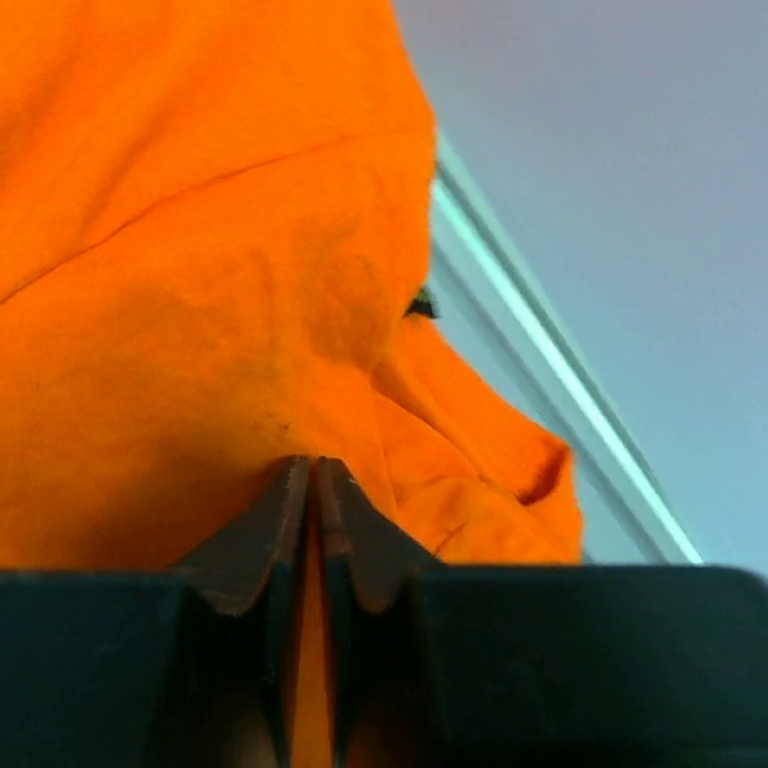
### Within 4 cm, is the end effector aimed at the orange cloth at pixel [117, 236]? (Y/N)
N

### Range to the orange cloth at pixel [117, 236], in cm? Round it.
13 cm

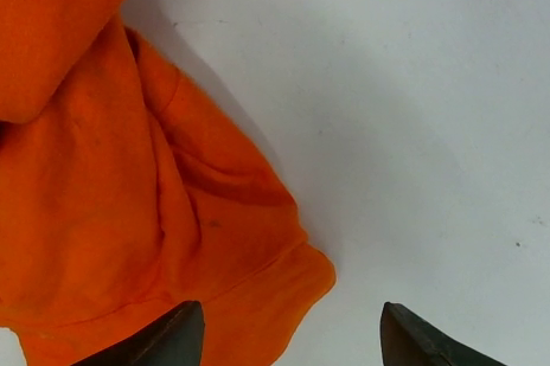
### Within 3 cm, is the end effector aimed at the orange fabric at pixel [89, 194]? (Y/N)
N

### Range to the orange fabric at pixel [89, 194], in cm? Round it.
16 cm

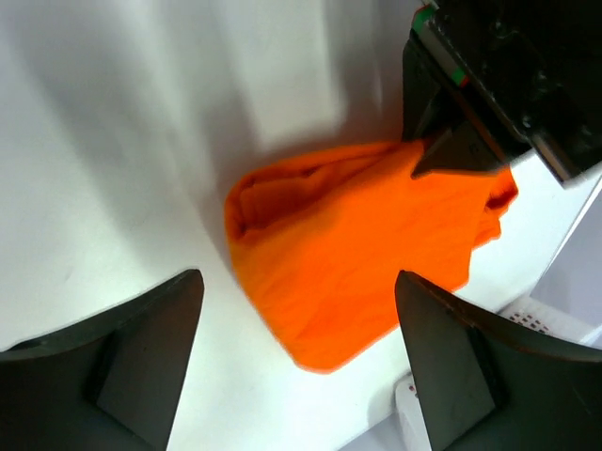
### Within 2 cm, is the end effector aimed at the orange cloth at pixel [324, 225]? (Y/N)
N

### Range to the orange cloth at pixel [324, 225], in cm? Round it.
21 cm

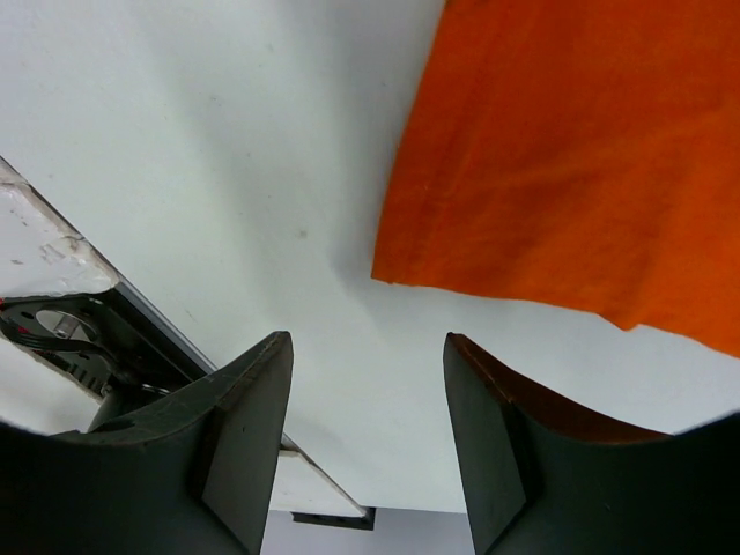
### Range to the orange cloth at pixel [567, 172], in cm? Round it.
12 cm

